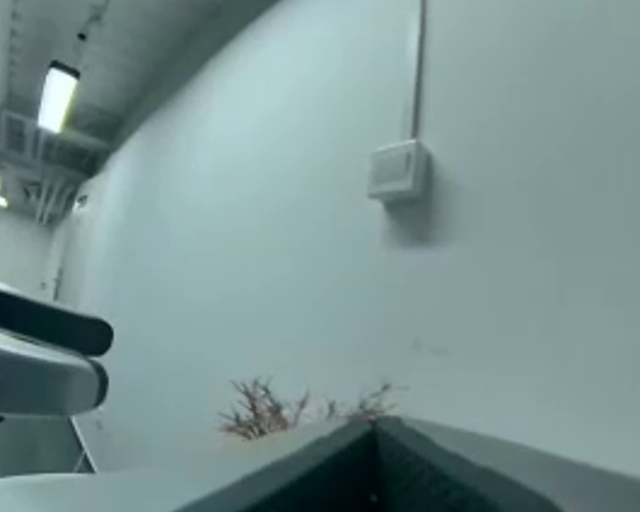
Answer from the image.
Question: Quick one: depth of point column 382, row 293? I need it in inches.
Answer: 22.4 inches

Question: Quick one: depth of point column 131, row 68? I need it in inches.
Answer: 93.9 inches

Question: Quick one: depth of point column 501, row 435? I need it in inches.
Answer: 15.3 inches

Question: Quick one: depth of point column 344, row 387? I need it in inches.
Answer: 23.1 inches

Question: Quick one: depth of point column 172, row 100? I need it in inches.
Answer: 73.7 inches

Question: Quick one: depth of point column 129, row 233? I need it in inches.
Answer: 72.9 inches

